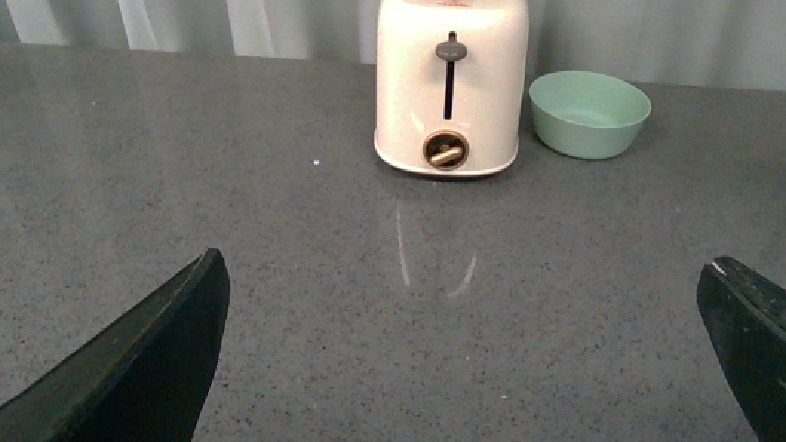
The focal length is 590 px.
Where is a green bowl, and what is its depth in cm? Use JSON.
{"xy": [579, 103], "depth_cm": 65.6}
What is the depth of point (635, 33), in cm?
70.7
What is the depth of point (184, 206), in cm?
51.2
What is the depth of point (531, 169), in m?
0.571
